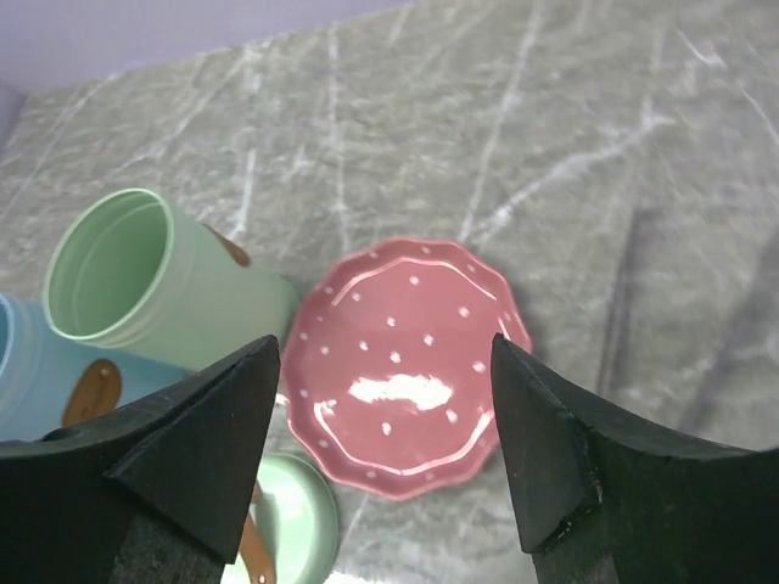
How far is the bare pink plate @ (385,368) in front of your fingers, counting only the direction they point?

About 0.110m.

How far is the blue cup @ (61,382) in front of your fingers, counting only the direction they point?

About 0.081m.

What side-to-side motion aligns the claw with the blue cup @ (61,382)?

Something like 0.234m left.

